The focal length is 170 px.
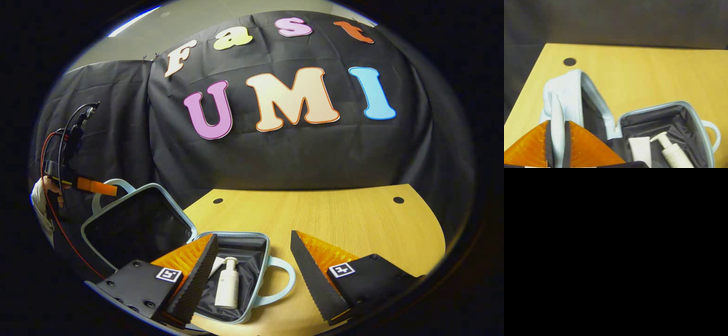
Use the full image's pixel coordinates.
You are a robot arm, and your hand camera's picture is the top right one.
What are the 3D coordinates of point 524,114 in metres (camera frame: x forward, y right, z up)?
(0.424, -0.256, -0.112)

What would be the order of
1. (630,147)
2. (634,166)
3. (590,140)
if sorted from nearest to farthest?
(634,166), (590,140), (630,147)

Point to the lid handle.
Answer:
[556,113]

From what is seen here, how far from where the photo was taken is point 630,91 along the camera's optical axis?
55.2 centimetres

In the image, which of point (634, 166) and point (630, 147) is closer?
point (634, 166)

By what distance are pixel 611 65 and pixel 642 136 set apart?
335 millimetres

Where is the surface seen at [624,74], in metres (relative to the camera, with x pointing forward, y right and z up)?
(0.609, 0.033, 0.040)

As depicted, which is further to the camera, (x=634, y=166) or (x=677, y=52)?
(x=677, y=52)

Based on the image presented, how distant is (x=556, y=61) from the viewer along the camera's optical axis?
61.1 centimetres

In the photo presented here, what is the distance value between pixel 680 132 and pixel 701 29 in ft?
1.78

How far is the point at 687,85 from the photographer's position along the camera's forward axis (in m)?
0.59

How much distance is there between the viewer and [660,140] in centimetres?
41.0

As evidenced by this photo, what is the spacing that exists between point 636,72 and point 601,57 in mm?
161

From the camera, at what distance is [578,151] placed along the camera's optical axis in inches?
3.84

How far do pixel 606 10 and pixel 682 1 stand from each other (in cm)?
32.3

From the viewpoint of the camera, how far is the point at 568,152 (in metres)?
0.09

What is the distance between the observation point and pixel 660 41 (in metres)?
0.72

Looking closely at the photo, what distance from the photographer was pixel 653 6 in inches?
22.43
